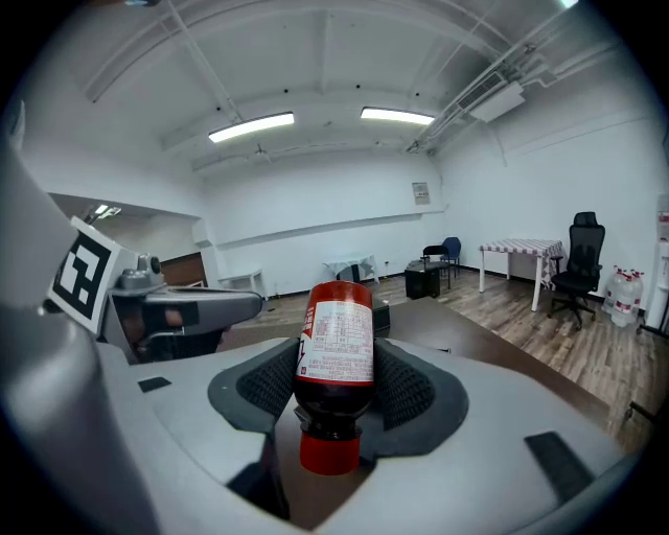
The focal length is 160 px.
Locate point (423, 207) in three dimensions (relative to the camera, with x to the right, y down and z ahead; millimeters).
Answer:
(2348, -1483, 3782)

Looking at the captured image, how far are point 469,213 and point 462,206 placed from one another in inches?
11.16

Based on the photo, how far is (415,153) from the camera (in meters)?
3.577

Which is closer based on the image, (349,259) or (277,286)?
(349,259)

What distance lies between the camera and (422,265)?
284.2 centimetres

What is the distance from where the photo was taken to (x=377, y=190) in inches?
144.78

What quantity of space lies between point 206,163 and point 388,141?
172.32 inches

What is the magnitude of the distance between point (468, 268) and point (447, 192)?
2051mm

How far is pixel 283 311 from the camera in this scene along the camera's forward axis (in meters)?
3.075

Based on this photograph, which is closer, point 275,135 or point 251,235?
point 275,135

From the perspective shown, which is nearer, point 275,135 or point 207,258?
point 275,135

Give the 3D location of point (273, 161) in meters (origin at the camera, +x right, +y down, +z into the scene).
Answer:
(-1.543, -2.529, 3.406)

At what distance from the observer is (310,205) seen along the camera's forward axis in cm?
363.7

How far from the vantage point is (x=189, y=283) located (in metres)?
3.208

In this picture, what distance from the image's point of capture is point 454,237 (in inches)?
129.50

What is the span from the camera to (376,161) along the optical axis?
3571 millimetres

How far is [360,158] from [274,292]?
4.042 m

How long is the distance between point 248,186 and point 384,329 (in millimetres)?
4307

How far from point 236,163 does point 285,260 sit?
275.3cm

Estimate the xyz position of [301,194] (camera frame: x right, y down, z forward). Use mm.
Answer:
(-812, -1635, 3584)

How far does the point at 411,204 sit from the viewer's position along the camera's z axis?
3.762 meters
